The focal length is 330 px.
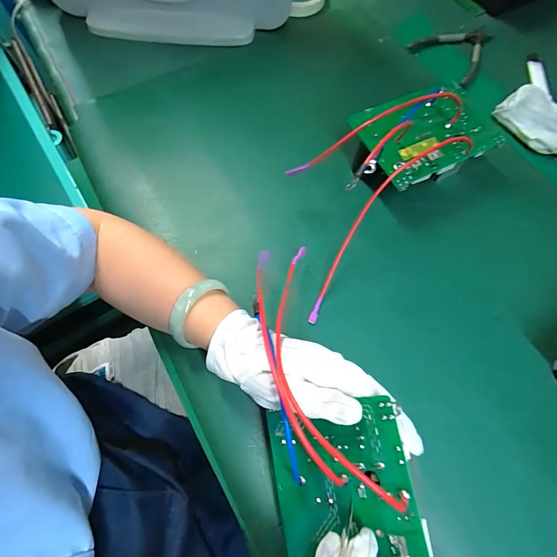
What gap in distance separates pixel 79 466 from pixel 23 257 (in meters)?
0.173

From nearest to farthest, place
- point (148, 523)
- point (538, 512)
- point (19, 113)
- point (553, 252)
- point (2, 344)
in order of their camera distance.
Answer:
point (2, 344) → point (538, 512) → point (148, 523) → point (553, 252) → point (19, 113)

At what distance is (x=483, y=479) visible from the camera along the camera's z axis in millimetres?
314

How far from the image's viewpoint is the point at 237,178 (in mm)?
452

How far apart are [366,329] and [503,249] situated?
7.66 inches

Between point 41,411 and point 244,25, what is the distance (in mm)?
567

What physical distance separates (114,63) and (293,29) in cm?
28.7

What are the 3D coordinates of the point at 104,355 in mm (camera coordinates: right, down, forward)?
(-241, 107, 460)

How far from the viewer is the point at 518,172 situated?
0.438 meters

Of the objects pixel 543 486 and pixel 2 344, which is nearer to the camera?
pixel 2 344

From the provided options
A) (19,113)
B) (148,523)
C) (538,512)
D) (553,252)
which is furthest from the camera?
(19,113)

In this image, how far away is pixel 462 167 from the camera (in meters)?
0.433

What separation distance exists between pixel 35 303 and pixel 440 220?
0.436 metres

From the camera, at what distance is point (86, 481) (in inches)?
11.00

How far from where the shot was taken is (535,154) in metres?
0.454

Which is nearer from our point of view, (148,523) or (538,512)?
(538,512)

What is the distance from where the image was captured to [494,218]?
0.412 metres

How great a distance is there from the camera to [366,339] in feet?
1.195

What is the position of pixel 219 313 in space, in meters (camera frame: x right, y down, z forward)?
(-0.054, 0.032, 0.303)

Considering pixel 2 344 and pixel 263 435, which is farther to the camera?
pixel 263 435

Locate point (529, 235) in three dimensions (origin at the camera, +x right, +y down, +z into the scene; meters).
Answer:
(0.300, -0.051, 0.397)

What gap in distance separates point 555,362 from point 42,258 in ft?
1.600

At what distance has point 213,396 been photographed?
32.6cm
